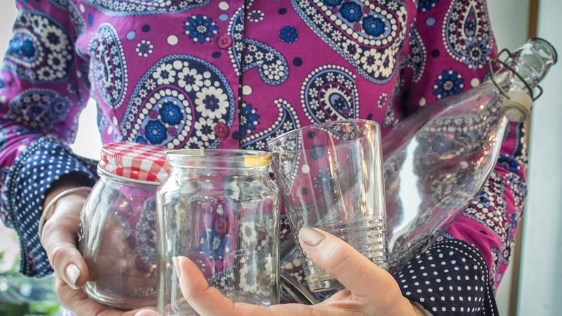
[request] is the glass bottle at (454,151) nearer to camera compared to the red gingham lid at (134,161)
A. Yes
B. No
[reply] B
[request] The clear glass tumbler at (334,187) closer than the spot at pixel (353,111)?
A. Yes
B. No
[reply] A
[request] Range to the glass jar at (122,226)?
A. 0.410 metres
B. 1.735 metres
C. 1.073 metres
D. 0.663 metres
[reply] A
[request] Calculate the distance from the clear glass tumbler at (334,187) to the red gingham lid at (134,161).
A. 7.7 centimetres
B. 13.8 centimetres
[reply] B
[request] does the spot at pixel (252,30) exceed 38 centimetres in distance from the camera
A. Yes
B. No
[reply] A
